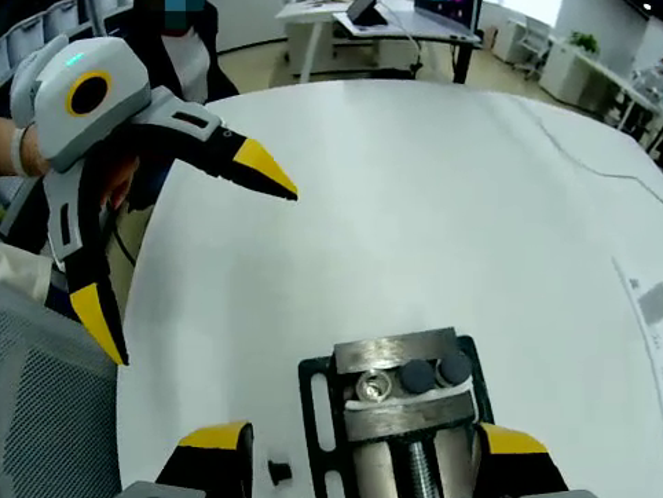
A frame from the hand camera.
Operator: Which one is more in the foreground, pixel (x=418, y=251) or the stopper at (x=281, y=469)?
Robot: The stopper at (x=281, y=469).
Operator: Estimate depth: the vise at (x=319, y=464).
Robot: ~15.4 centimeters.
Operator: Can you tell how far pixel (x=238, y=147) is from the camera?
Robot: ~16.4 centimeters.
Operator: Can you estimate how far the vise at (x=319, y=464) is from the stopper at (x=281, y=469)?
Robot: ~2.7 centimeters.
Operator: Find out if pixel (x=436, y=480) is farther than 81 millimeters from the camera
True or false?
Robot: True.
